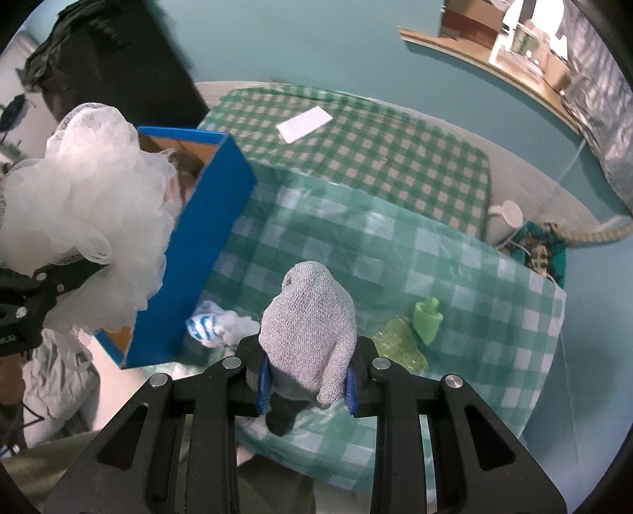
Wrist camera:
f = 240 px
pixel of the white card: [304, 125]
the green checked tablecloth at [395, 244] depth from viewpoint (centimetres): 30.6
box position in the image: [209, 244]
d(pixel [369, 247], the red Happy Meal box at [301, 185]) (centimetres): Red Happy Meal box not found
